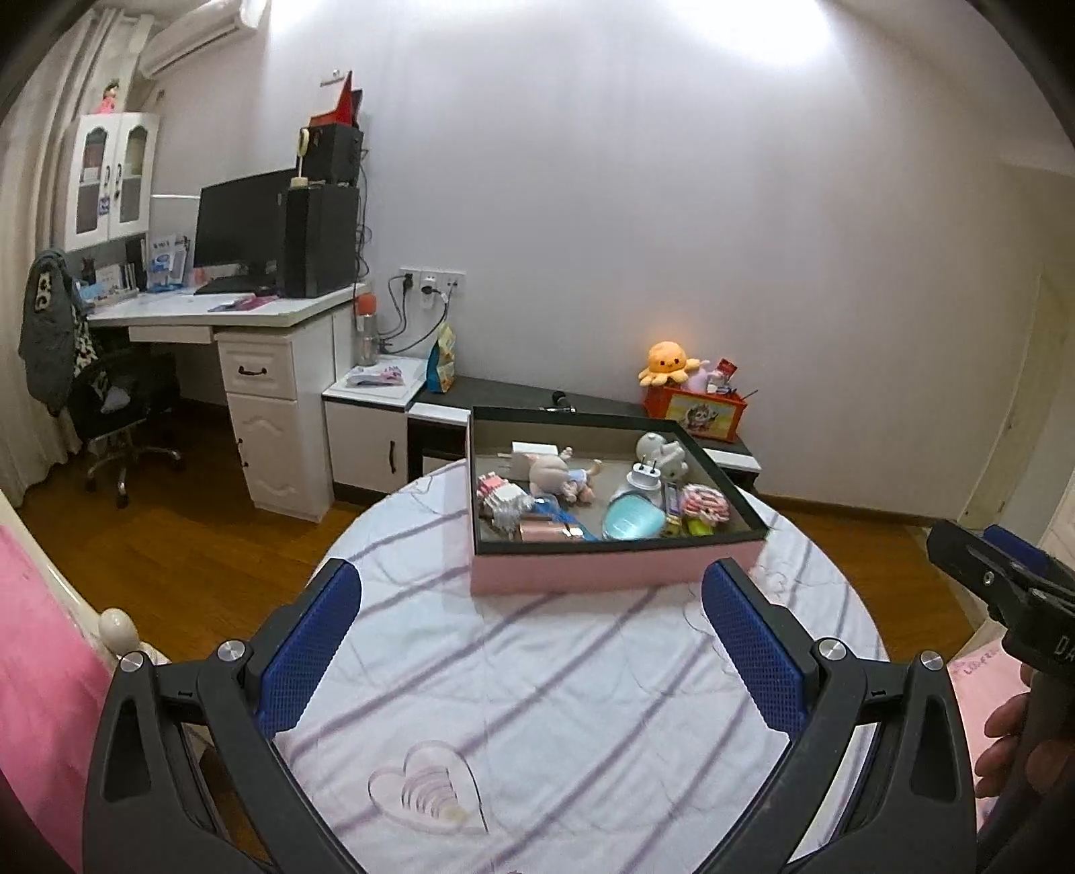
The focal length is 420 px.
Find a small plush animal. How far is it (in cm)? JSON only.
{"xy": [666, 362], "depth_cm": 132.8}
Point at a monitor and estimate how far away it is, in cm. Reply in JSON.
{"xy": [240, 226], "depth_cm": 115.3}
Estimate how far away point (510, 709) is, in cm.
23.5
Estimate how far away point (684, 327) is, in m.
1.43
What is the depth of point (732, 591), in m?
0.09
